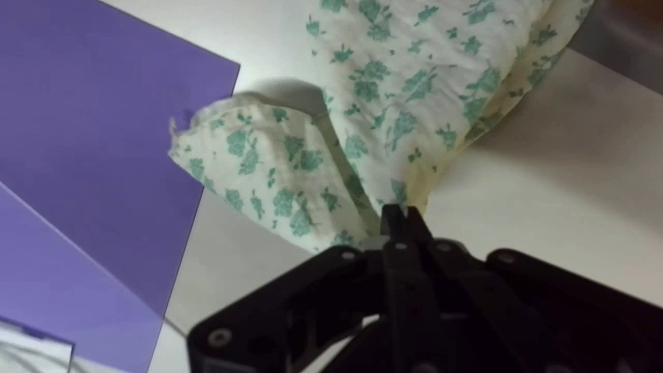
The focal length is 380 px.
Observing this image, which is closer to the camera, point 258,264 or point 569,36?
point 569,36

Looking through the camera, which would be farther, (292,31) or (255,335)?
(292,31)

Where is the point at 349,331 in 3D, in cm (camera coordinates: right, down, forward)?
(0.5, 4.5, 12.0)

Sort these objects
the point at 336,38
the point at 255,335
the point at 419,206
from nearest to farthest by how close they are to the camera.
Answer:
1. the point at 255,335
2. the point at 419,206
3. the point at 336,38

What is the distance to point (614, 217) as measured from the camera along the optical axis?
0.937 ft

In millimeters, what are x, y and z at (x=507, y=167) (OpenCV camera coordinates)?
(125, -15, 273)

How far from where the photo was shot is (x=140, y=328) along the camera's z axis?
349 mm

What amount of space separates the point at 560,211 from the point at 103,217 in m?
0.353

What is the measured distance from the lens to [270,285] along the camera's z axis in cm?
10.5

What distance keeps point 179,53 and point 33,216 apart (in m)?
0.186

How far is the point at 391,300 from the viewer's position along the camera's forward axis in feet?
0.304

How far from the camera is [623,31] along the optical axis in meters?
0.233

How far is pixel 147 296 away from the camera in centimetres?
33.3

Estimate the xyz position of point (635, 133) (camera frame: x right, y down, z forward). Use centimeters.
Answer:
(20.6, -3.7, 26.0)

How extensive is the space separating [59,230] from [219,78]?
0.190 metres

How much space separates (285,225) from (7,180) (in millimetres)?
238

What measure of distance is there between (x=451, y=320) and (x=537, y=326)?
0.78 inches

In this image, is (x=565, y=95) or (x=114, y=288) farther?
(x=114, y=288)

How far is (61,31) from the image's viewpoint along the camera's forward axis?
246mm

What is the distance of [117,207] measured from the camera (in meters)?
0.298

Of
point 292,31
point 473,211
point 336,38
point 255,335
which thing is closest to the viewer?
point 255,335

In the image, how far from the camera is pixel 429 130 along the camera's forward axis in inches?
6.96

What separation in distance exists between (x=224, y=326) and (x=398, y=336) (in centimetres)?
4.0
